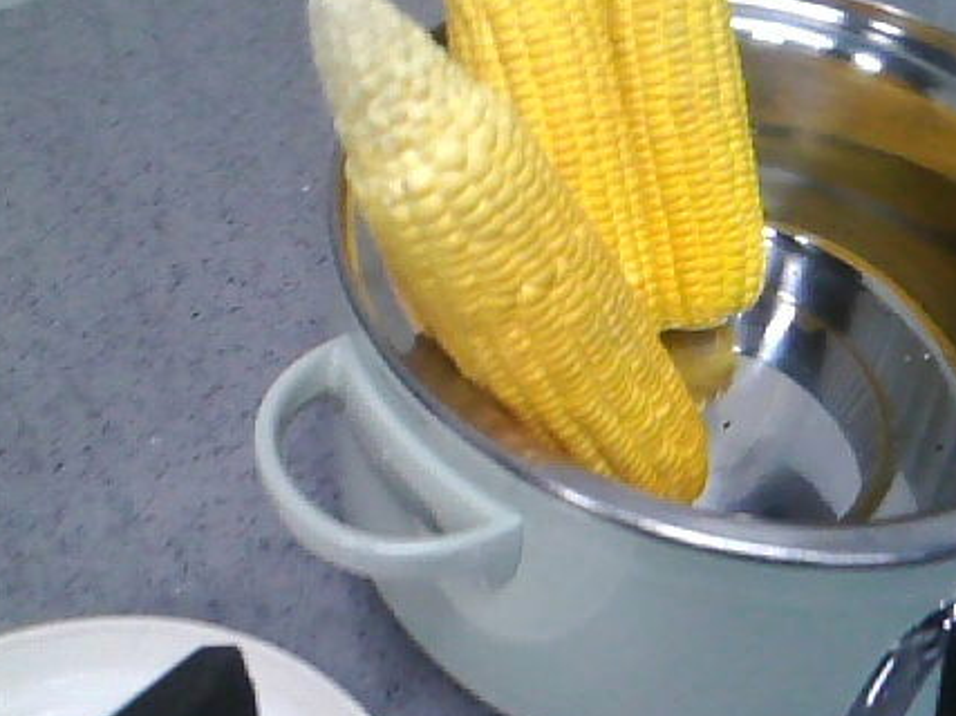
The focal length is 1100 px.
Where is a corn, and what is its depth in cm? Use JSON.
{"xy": [502, 267], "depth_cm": 23.8}
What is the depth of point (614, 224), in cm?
33.5
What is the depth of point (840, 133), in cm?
40.0
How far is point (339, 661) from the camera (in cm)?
35.6
